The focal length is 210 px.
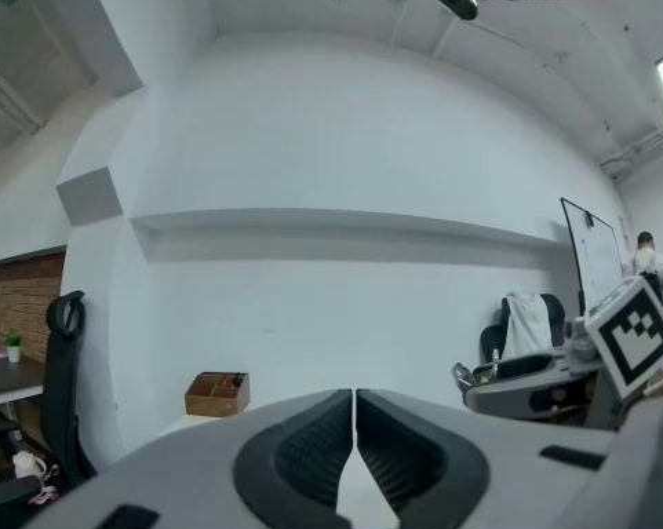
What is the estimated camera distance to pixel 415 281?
0.913 m

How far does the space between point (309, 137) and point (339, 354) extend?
93.2cm

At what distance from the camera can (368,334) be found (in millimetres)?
828

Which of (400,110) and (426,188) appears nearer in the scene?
(426,188)

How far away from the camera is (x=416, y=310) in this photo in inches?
34.51

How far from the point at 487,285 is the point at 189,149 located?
161.0 cm

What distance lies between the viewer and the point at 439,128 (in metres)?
0.944

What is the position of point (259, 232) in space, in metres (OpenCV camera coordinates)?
(-0.315, -0.145, 0.899)

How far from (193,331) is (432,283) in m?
1.083

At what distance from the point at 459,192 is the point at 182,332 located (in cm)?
138.0

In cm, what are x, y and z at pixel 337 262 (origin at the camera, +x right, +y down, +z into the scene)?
(2.3, -0.9, 89.9)

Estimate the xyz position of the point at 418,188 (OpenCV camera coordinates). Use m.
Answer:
(0.369, -0.337, 0.833)

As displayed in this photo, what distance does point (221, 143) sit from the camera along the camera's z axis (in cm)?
79.9

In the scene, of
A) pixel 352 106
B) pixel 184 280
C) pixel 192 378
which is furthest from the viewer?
pixel 352 106

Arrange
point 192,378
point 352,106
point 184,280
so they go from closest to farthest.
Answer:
point 192,378
point 184,280
point 352,106

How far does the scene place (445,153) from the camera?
903 millimetres

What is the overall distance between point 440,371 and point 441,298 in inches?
13.78

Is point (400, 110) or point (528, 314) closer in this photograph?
point (528, 314)

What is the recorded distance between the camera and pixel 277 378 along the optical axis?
746 millimetres

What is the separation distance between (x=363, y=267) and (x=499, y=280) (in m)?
0.822

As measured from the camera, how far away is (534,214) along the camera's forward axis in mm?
909

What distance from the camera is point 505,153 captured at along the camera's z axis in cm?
98.6

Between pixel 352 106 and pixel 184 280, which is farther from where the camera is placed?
pixel 352 106
